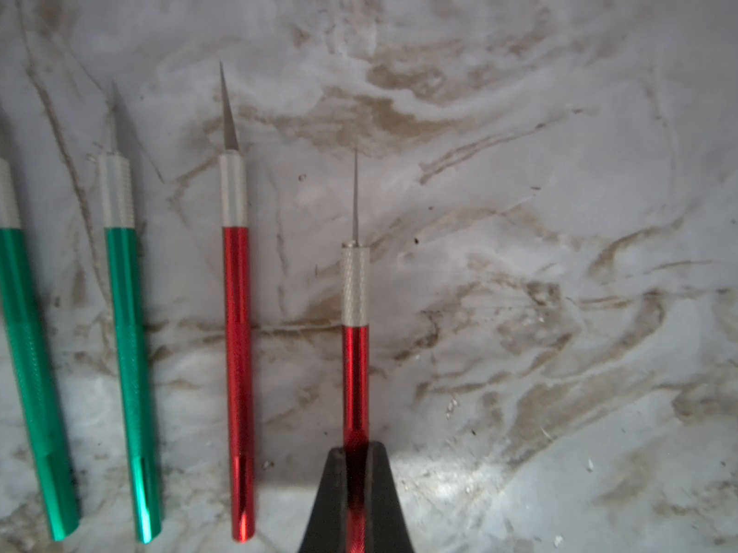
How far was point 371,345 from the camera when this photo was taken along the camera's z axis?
10.1 cm

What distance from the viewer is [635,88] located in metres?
0.104

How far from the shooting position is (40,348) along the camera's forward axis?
0.090 metres

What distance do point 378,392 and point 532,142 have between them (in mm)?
89

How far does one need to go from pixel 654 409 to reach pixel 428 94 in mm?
121

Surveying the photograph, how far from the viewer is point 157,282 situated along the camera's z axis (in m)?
0.095

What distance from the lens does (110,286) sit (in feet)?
0.291

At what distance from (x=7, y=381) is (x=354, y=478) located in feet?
0.384

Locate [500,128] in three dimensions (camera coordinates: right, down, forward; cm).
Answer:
(4.0, -4.3, 10.1)

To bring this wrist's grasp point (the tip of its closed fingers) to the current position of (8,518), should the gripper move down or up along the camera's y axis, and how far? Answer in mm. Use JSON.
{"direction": "down", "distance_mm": 24}

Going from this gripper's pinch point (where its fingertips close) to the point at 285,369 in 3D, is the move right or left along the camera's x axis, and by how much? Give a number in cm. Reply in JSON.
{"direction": "left", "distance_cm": 2.1}

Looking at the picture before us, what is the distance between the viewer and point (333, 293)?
0.100 metres

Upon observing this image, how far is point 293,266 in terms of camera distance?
0.322 ft

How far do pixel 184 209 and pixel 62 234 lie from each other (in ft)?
0.130

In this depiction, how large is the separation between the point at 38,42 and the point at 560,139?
0.162 meters

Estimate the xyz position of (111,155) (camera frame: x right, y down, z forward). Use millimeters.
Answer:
(-75, -33, 86)

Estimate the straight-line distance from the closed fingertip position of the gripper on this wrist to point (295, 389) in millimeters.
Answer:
27

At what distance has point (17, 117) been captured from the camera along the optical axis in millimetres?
90

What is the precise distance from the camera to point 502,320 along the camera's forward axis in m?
0.104

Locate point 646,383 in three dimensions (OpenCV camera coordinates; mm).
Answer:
(91, 33, 109)

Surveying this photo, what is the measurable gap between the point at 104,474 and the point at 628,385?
177 millimetres

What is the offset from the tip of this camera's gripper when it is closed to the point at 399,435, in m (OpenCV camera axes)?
(0.017, -0.004, 0.010)
